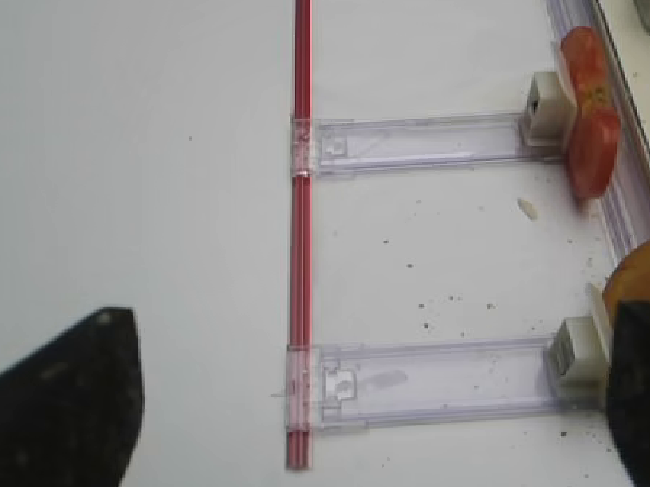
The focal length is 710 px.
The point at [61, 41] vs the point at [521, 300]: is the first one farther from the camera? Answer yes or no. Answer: Yes.
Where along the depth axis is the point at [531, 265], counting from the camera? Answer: 0.360 m.
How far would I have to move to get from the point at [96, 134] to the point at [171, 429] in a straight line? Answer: 0.186 m.
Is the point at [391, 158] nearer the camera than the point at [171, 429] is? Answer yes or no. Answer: No.
